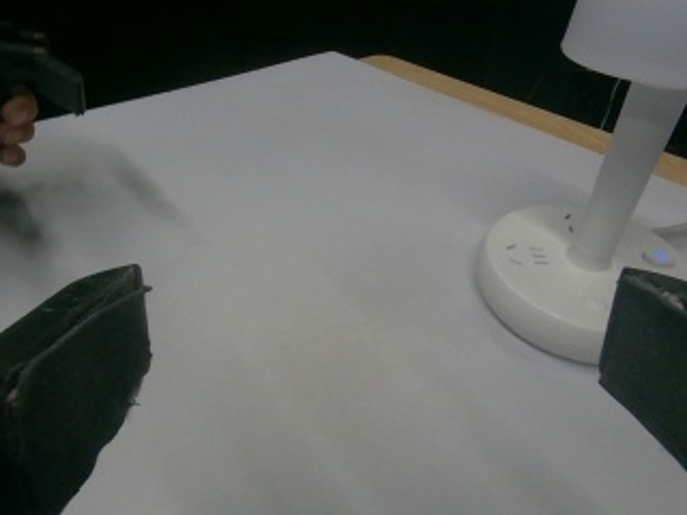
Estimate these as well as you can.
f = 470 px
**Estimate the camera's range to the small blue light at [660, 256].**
Close to 275 millimetres.

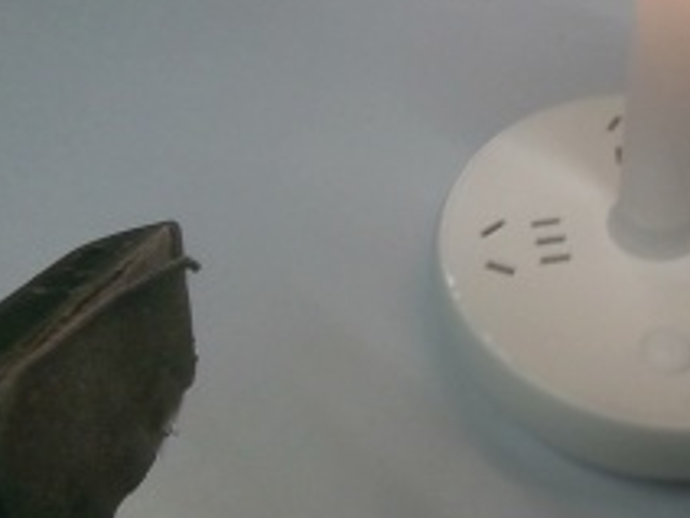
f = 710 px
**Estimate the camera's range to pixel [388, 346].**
Close to 206 millimetres.

